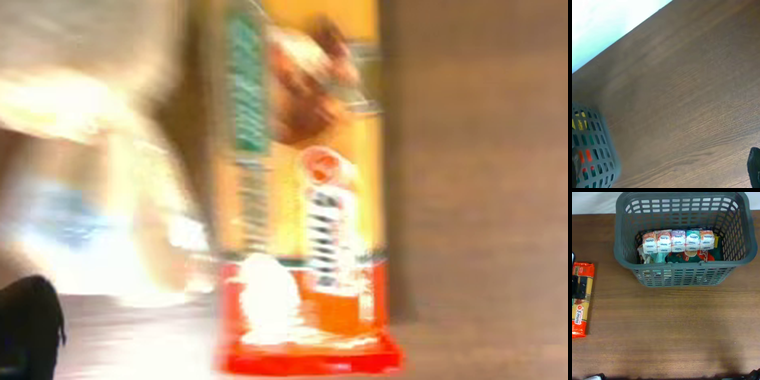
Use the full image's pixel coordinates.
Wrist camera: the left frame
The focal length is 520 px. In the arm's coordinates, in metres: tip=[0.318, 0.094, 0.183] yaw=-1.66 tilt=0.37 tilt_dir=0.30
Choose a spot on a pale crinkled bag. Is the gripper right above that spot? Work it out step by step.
Pale crinkled bag: pixel (50, 39)
Where the gripper would land: (388, 142)
Error right in the image: about -0.168 m
Error up in the image: about 0.053 m
Image right, in the arm's axes = (cos(yaw), sin(yaw)) = (cos(-1.66), sin(-1.66)) = (-0.089, -0.996)
Image up, in the arm's axes = (-sin(yaw), cos(yaw)) = (0.996, -0.089)
Move = error right * image right + error up * image up = -0.168 * (-0.089, -0.996) + 0.053 * (0.996, -0.089) = (0.068, 0.163) m
Target = tip + move = (0.318, 0.094) + (0.068, 0.163) = (0.386, 0.257) m
Length of the move = sqrt(0.068^2 + 0.163^2) = 0.177 m
Lined up (within 0.02 m)? 0.177 >= 0.02, so no
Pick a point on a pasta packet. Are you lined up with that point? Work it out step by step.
Pasta packet: pixel (299, 105)
Where the gripper would land: (388, 142)
Error right in the image: about -0.042 m
Error up in the image: about 0.021 m
Image right, in the arm's axes = (cos(yaw), sin(yaw)) = (cos(-1.66), sin(-1.66)) = (-0.089, -0.996)
Image up, in the arm's axes = (-sin(yaw), cos(yaw)) = (0.996, -0.089)
Move = error right * image right + error up * image up = -0.042 * (-0.089, -0.996) + 0.021 * (0.996, -0.089) = (0.025, 0.040) m
Target = tip + move = (0.318, 0.094) + (0.025, 0.040) = (0.343, 0.134) m
Length of the move = sqrt(0.025^2 + 0.040^2) = 0.047 m
Lined up (within 0.02 m)? 0.047 >= 0.02, so no
